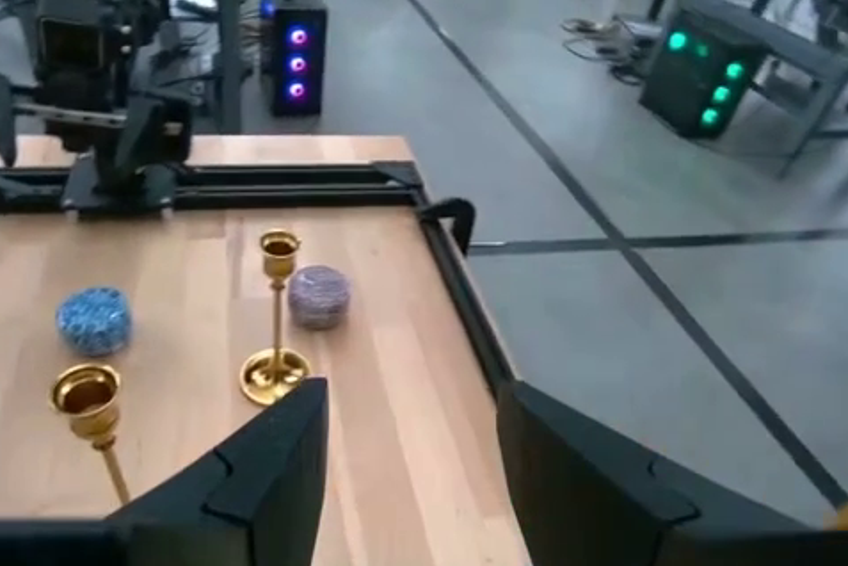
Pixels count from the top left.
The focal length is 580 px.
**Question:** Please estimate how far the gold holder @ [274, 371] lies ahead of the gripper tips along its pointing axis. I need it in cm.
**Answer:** Around 37.5 cm

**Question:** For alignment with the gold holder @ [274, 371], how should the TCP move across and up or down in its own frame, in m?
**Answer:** 0.094 m to the left / 0.184 m down

